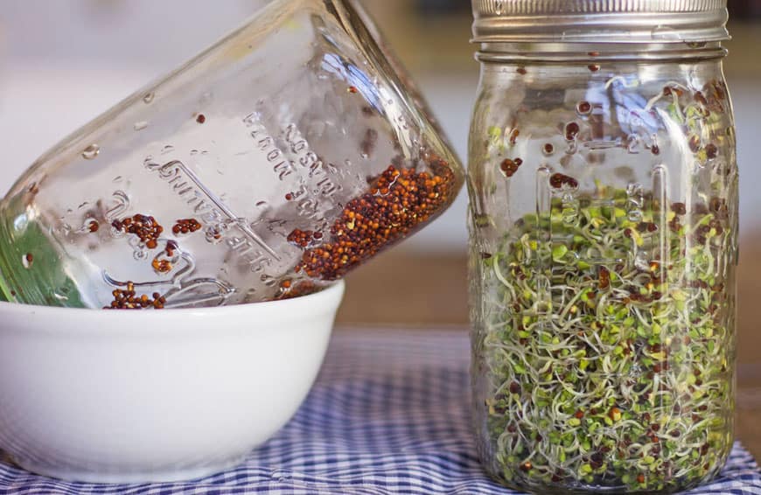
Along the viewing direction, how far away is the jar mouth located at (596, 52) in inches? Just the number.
19.9
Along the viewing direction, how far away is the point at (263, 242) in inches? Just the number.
21.2
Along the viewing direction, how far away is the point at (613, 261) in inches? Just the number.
19.9
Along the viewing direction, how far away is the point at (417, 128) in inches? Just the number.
21.1
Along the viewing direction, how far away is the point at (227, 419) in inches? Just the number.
21.1
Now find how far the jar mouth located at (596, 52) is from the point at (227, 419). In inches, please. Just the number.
7.3
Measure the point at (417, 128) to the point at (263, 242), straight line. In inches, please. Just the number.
2.7
